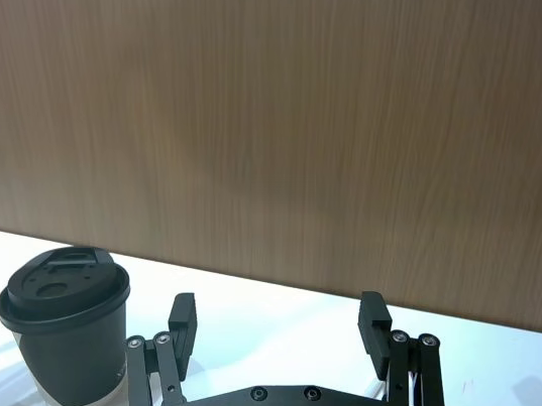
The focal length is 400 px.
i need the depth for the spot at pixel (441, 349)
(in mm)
I'd say 373 millimetres.
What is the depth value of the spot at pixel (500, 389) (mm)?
331 millimetres from the camera.
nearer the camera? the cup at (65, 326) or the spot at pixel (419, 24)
The nearer one is the cup at (65, 326).
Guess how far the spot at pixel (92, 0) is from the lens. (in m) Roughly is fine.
I'd estimate 0.42 metres.
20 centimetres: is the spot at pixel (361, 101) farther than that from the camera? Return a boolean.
true
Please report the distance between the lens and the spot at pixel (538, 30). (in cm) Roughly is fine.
32 centimetres, roughly.
